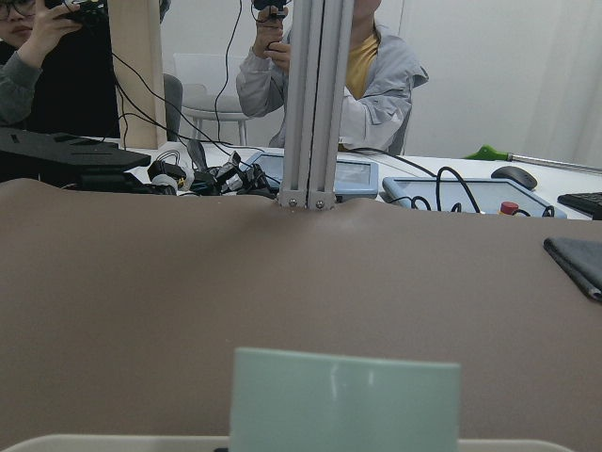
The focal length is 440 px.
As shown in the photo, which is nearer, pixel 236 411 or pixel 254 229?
pixel 236 411

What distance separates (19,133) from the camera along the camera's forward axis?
0.67 metres

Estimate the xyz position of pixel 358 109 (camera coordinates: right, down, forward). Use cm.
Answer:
(16.0, -33.1, 121.7)

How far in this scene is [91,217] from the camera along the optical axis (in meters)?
0.48

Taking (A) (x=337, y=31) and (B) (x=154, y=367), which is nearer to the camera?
(B) (x=154, y=367)

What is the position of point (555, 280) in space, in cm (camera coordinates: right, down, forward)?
(24.7, 5.0, 42.5)

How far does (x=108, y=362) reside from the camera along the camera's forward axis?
284 mm

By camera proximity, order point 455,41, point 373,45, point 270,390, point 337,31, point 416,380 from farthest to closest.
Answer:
point 455,41, point 373,45, point 337,31, point 416,380, point 270,390

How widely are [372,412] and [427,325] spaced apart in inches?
7.62

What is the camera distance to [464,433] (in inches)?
9.84

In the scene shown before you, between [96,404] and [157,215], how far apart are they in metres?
0.28

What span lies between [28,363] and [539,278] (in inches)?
17.12

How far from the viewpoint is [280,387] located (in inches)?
6.37

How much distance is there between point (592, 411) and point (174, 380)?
26.2 centimetres

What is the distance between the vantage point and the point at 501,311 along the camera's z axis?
36.9cm

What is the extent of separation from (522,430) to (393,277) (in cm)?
17.5

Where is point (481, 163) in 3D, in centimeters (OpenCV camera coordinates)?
(50.4, -18.3, 122.6)

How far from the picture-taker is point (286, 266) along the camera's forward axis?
1.351 ft

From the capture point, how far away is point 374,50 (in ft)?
4.52

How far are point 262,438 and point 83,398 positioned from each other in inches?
5.97

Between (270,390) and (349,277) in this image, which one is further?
(349,277)

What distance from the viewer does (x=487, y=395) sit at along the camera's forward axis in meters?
0.28

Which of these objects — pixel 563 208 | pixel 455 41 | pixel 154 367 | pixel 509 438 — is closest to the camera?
pixel 509 438
